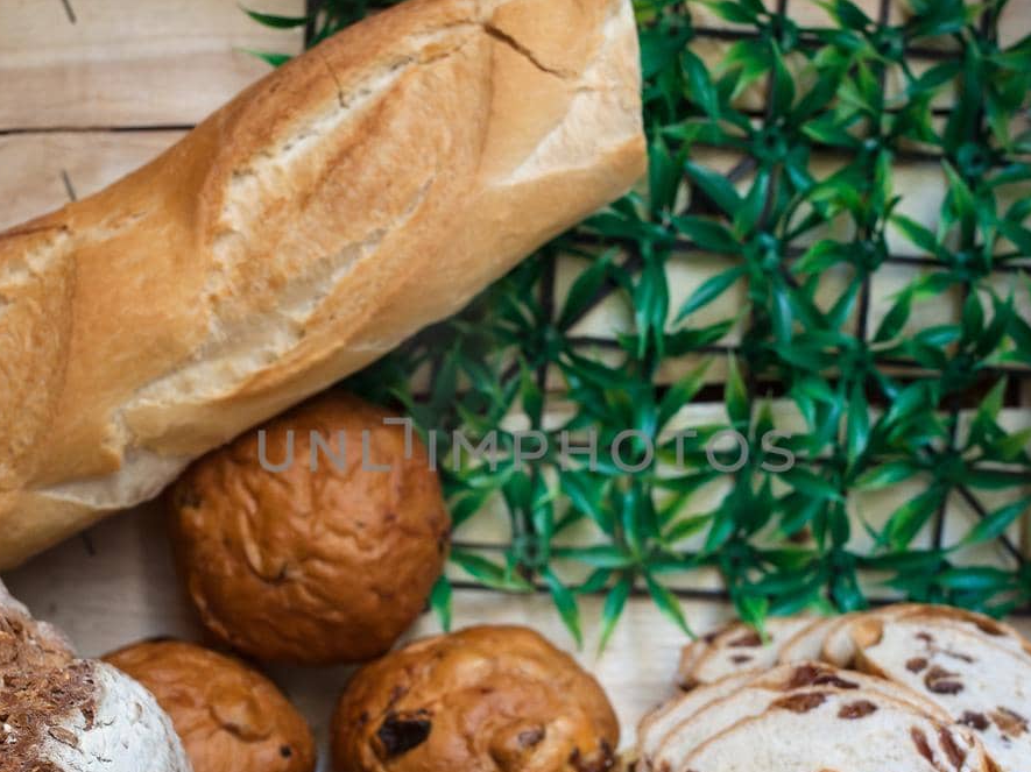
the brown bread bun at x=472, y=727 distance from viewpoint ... 58.9 centimetres
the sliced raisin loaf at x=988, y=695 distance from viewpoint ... 59.0 centimetres
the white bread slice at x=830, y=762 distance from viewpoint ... 56.0 centimetres
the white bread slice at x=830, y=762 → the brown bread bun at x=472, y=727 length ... 10.9 centimetres
